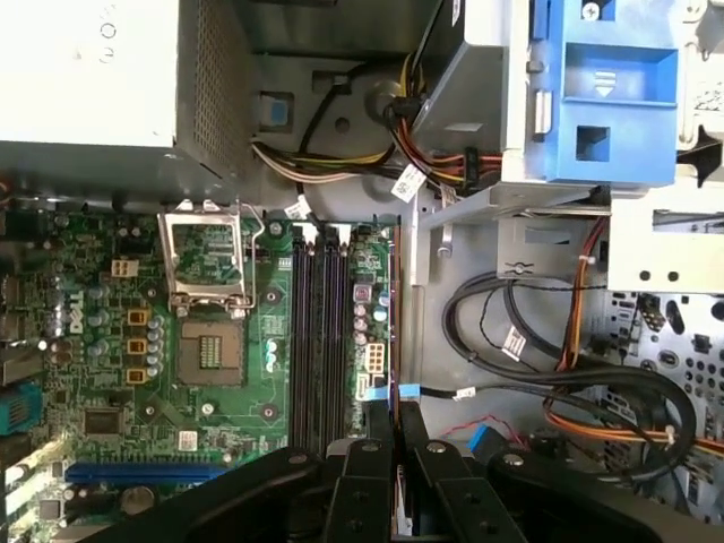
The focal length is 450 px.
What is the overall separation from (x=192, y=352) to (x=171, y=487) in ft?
0.293

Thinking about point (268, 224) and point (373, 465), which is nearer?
point (373, 465)

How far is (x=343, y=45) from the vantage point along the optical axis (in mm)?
275

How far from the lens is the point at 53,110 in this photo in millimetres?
138

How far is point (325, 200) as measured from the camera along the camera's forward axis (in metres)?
0.294

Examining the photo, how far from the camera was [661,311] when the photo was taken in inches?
10.31

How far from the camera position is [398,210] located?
11.75 inches

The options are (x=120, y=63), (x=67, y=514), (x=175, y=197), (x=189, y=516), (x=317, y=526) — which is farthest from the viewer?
(x=67, y=514)

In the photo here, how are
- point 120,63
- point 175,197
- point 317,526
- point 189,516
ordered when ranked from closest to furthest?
point 189,516, point 317,526, point 120,63, point 175,197

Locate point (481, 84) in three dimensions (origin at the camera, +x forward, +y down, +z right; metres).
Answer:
(0.176, -0.076, 0.047)

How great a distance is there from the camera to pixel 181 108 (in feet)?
0.477

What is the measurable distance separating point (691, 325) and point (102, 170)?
29.9cm

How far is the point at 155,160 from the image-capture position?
161mm

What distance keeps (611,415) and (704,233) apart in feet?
0.422

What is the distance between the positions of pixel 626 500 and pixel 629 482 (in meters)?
0.169

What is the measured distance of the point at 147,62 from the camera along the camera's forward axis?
0.457 ft

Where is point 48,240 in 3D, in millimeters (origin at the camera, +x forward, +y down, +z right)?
(274, -23, -195)

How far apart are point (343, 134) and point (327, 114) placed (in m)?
0.016

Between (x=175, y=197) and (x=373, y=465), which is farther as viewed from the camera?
(x=175, y=197)

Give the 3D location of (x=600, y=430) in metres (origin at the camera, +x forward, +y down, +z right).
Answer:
(0.247, 0.086, 0.132)

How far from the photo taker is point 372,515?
0.082 metres

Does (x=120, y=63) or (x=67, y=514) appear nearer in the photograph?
(x=120, y=63)

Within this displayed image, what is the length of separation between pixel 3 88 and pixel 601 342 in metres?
0.346
